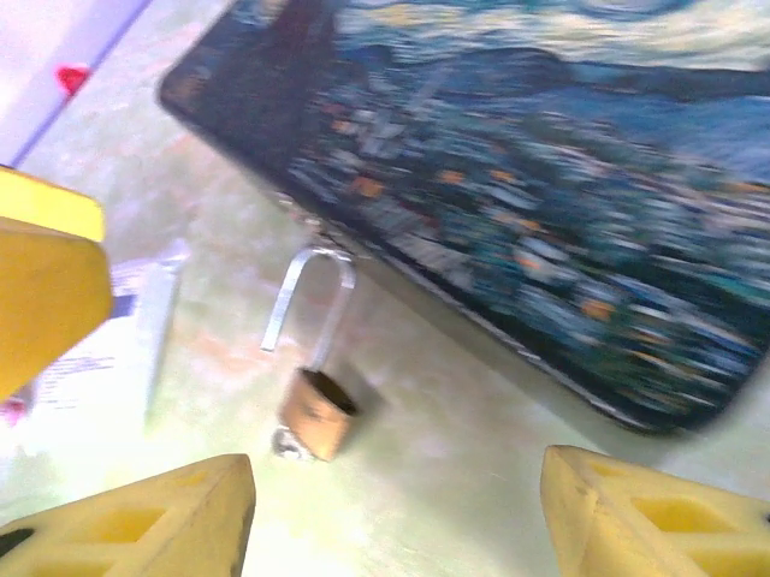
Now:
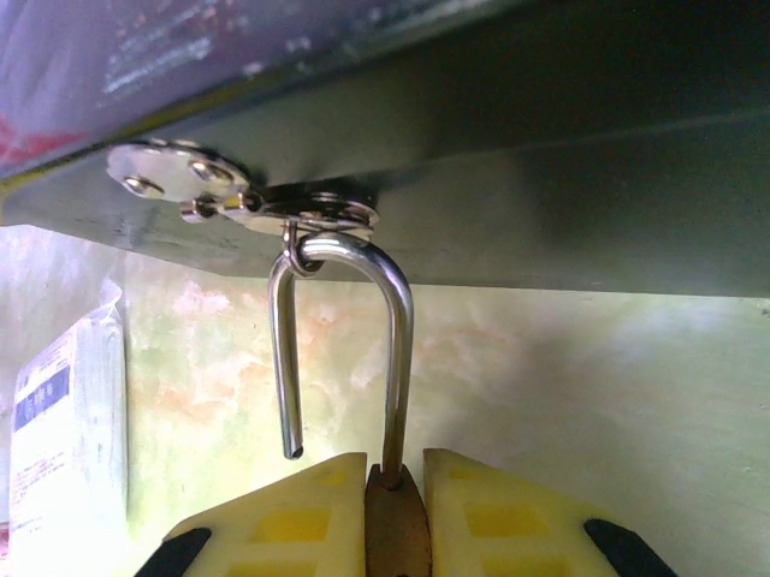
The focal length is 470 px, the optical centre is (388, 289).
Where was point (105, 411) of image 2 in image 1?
[150, 337]
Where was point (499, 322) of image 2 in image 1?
[470, 377]
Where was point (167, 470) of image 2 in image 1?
[191, 397]
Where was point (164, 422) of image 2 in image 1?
[197, 361]
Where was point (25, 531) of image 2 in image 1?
[52, 407]
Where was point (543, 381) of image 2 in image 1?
[484, 417]
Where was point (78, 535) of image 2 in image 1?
[109, 422]
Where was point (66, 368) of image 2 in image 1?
[134, 295]
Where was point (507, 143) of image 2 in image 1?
moved
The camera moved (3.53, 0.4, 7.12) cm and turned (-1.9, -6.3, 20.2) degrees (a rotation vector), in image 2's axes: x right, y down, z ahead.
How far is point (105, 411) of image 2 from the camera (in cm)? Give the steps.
Same point in image 1: (150, 337)
Lens distortion: small
Without the rotation = (150, 337) rotated by (1.9, 6.3, -20.2) degrees = (238, 386)
Shift in x = 238 − 105 = 133 px
Pixels from centre = 238 − 388 = -150 px
Depth = (focal length × move right − pixels from centre × move ahead) ÷ shift = (470 × 3.53 − (-150) × 7.12) ÷ 133 = (1659.1 − (-1068)) ÷ 133 = 2727.1 ÷ 133 = 20.5 cm
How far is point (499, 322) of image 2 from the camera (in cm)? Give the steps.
Same point in image 1: (470, 377)
Lens distortion: small
Without the rotation = (470, 377) rotated by (1.9, 6.3, -20.2) degrees = (547, 320)
Shift in x = 547 − 499 = 48 px
Pixels from centre = 547 − 388 = 159 px
Depth = (focal length × move right − pixels from centre × move ahead) ÷ shift = (470 × 3.53 − 159 × 7.12) ÷ 48 = (1659.1 − 1132.08) ÷ 48 = 527.02 ÷ 48 = 11.0 cm
